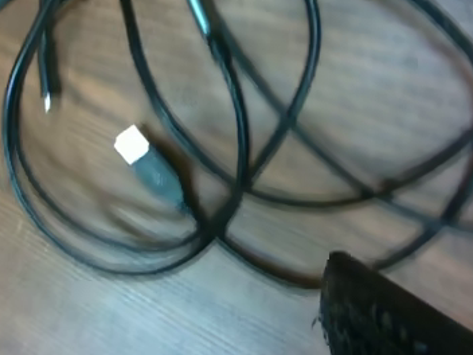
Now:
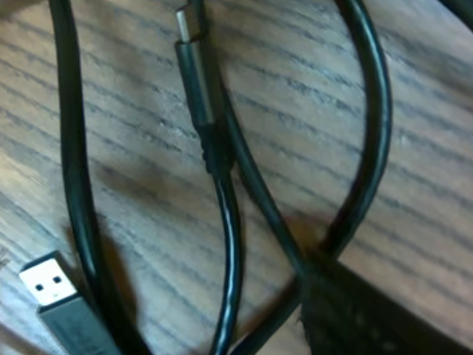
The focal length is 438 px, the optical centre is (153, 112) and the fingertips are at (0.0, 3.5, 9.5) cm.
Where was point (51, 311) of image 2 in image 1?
[137, 164]
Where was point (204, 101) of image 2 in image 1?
[205, 21]
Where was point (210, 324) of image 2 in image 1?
[235, 151]
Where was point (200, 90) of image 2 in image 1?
[202, 17]
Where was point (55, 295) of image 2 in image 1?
[140, 157]
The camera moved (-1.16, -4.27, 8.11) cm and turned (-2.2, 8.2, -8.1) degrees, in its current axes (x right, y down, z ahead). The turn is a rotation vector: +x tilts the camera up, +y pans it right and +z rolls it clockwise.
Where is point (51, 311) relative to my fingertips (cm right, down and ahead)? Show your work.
Match in image 1: (137, 164)
Lens distortion: small
Corrected for the turn = (137, 164) rotated by (2.2, -8.2, 8.1) degrees = (68, 140)
Shift in y = 140 - 311 = -171 px
Pixels from centre = 140 - 112 = 28 px
Depth = (focal length × move down - pixels from centre × move ahead) / shift = (438 × (-4.27) - 28 × 8.11) / (-171) = (-1870.26 - 227.08) / (-171) = -2097.34 / (-171) = 12.3 cm
Right of the camera = (x - centre x) × depth / focal length = (51 - 153) × 12.3 / 438 = -2.9 cm
Down from the camera = (y - centre y) × depth / focal length = (311 - 112) × 12.3 / 438 = 5.6 cm
Offset = (right, down, depth) - fingertips = (-2.9, 5.6, 12.3) - (0.0, 3.5, 9.5) = (-2.9, 2.1, 2.8) cm
Would the fingertips close on that exact spot? no
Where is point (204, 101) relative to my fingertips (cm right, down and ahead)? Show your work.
Match in image 1: (205, 21)
Lens distortion: small
Corrected for the turn = (205, 21) rotated by (2.2, -8.2, 8.1) degrees = (156, 8)
Shift in y = 8 - 101 = -93 px
Pixels from centre = 8 - 112 = -104 px
Depth = (focal length × move down - pixels from centre × move ahead) / shift = (438 × (-4.27) - (-104) × 8.11) / (-93) = (-1870.26 - (-843.44)) / (-93) = -1026.82 / (-93) = 11.0 cm
Right of the camera = (x - centre x) × depth / focal length = (204 - 153) × 11.0 / 438 = 1.3 cm
Down from the camera = (y - centre y) × depth / focal length = (101 - 112) × 11.0 / 438 = -0.3 cm
Offset = (right, down, depth) - fingertips = (1.3, -0.3, 11.0) - (0.0, 3.5, 9.5) = (1.3, -3.8, 1.5) cm
Would the fingertips close on that exact spot? no
